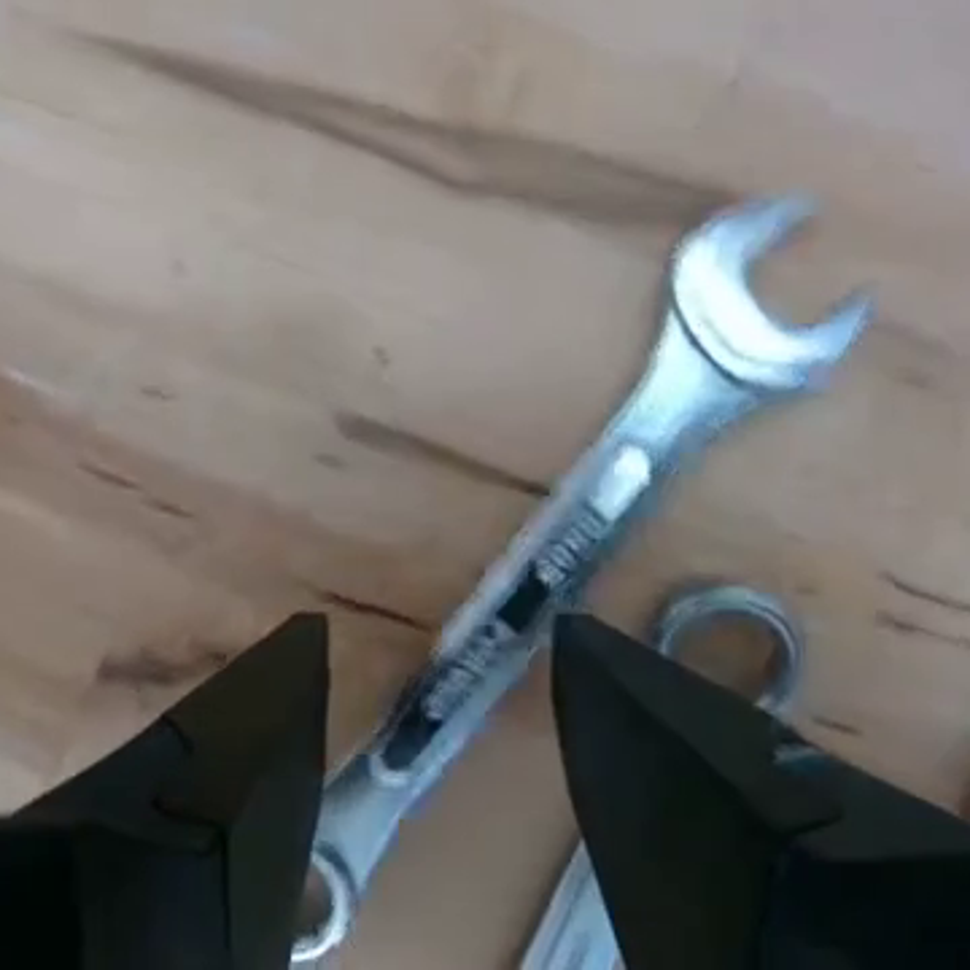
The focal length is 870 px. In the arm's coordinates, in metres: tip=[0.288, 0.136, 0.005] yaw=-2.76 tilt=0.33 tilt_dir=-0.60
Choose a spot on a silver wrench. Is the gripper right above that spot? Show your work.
Silver wrench: pixel (736, 359)
Where the gripper would land: (450, 618)
Error right in the image: about 0.037 m
Error up in the image: about 0.035 m
Image right, in the arm's axes = (cos(yaw), sin(yaw)) = (cos(-2.76), sin(-2.76)) = (-0.928, -0.372)
Image up, in the arm's axes = (-sin(yaw), cos(yaw)) = (0.372, -0.928)
Move = error right * image right + error up * image up = 0.037 * (-0.928, -0.372) + 0.035 * (0.372, -0.928) = (-0.021, -0.046) m
Target = tip + move = (0.288, 0.136) + (-0.021, -0.046) = (0.267, 0.090) m
Length of the move = sqrt((-0.021)^2 + (-0.046)^2) = 0.051 m
Lined up (within 0.02 m)? 0.051 >= 0.02, so no
